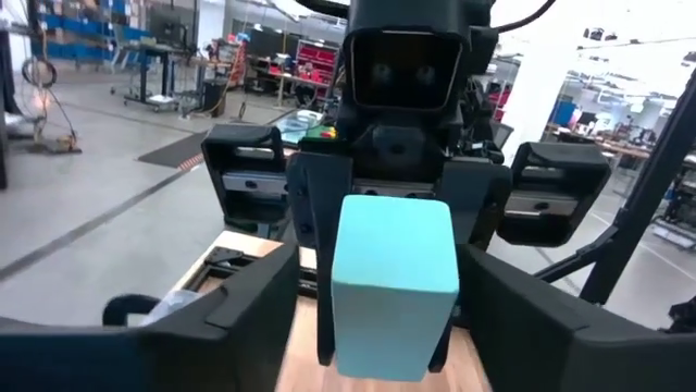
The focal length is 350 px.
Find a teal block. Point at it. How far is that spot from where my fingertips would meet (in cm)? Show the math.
Where the fingertips would meet: at (383, 261), depth ≈ 11.0 cm
Teal block: at (395, 276), depth ≈ 9.0 cm
Forward = object depth - fingertip depth = 9.0 - 11.0 = -2.0 cm
Right of the fingertips ≈ 0.1 cm
Down from the fingertips ≈ 0.1 cm
Total distance = √(forward² + right² + down²) = √((-2.0)² + 0.1² + 0.1²) = 2.0 cm
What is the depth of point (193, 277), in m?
0.64
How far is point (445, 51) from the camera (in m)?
0.14
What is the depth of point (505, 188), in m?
0.15
